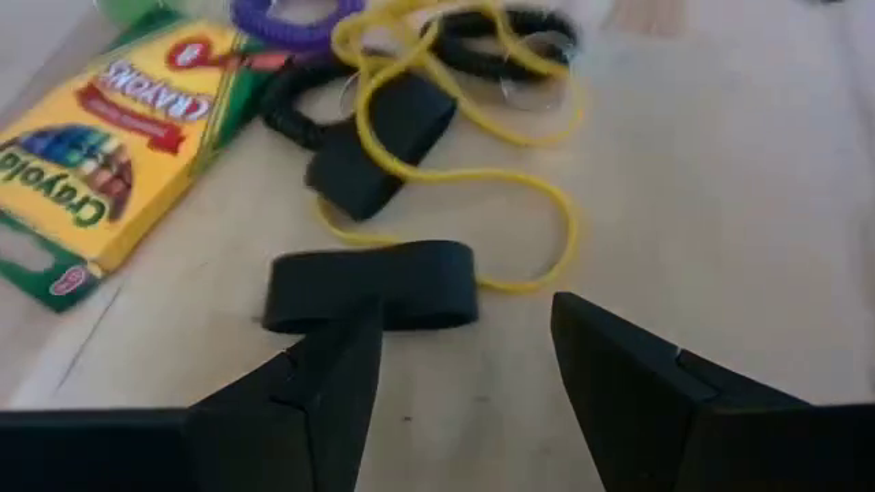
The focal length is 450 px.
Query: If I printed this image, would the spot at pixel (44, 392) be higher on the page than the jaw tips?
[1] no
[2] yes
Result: 1
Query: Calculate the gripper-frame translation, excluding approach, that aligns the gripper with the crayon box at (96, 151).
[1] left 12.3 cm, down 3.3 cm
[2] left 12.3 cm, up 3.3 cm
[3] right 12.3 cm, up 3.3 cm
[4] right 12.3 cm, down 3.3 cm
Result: 2
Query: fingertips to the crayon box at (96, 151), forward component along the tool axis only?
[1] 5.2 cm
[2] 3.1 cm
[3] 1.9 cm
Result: 1
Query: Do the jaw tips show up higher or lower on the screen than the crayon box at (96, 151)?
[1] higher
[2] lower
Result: 2
